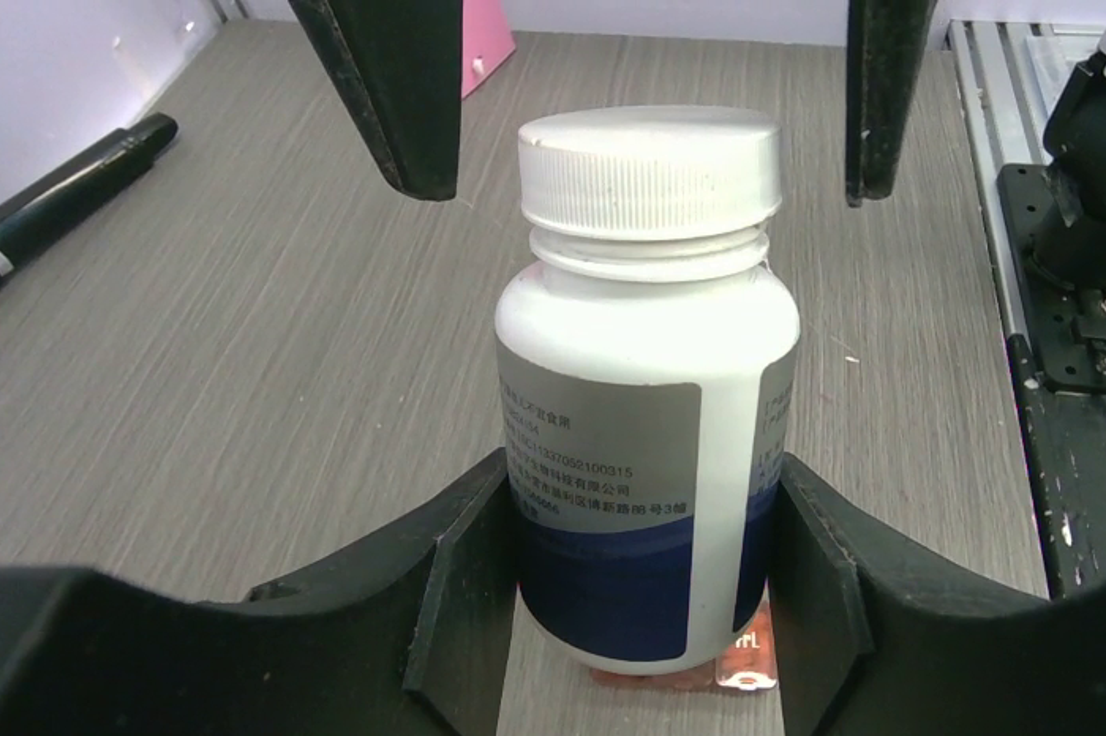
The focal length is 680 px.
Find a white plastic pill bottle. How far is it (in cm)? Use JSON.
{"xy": [645, 324], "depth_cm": 9.3}
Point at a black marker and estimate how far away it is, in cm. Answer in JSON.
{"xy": [40, 214], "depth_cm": 49.4}
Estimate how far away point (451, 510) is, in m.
0.104
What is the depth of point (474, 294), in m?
0.469
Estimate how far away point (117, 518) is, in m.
0.385
